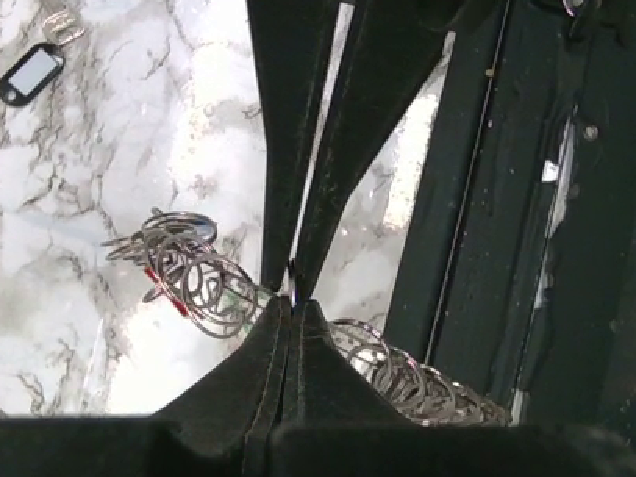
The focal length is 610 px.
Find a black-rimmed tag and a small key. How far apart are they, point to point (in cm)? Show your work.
Black-rimmed tag: pixel (41, 63), depth ≈ 39.4 cm
Small key: pixel (61, 27), depth ≈ 40.1 cm
Difference in the image plane ≈ 2.8 cm
Depth difference = 40.1 − 39.4 = 0.7 cm
Total distance = √(difference in the image plane² + depth difference²) = √(2.8² + 0.7²) = 2.9 cm
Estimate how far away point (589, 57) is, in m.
0.449
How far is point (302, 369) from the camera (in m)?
0.097
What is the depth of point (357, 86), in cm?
11.4
